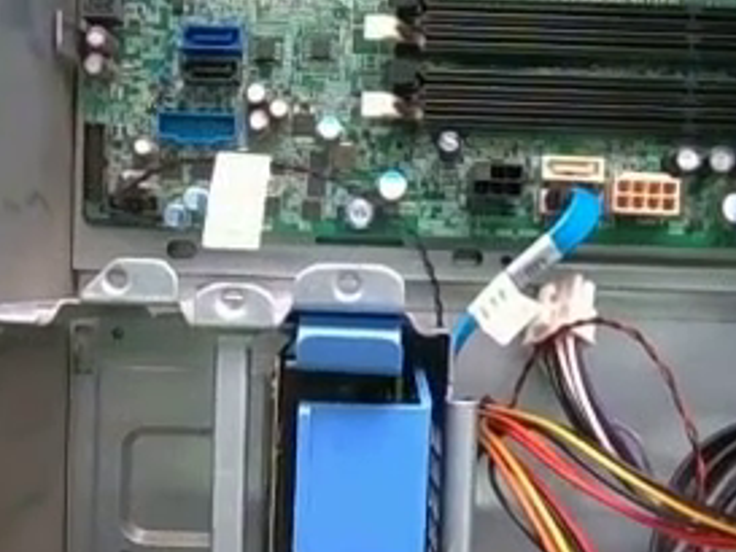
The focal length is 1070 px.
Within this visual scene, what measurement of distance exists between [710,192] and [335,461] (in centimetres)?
18.5

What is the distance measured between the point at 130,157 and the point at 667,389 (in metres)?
0.174

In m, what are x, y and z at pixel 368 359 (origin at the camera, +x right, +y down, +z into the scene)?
(0.000, 0.013, 0.165)

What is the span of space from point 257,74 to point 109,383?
4.08 inches

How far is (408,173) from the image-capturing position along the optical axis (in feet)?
1.018

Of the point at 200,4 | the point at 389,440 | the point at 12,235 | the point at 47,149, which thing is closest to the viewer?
the point at 389,440

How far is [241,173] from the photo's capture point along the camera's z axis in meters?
0.253

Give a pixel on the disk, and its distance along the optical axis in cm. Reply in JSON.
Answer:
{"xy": [351, 459], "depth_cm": 16.9}

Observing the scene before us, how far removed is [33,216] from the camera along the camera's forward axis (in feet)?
0.893

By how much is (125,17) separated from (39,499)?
0.457 ft

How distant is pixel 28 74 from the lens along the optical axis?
0.265 metres

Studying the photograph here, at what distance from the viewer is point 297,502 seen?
16.7 cm

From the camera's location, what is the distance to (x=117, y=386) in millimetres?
323

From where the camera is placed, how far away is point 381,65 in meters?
0.294

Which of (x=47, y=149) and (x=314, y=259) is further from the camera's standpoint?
(x=314, y=259)

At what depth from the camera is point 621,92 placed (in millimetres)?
308

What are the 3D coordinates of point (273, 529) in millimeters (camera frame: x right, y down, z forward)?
(-16, 42, 174)

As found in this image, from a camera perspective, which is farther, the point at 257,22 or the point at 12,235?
the point at 257,22
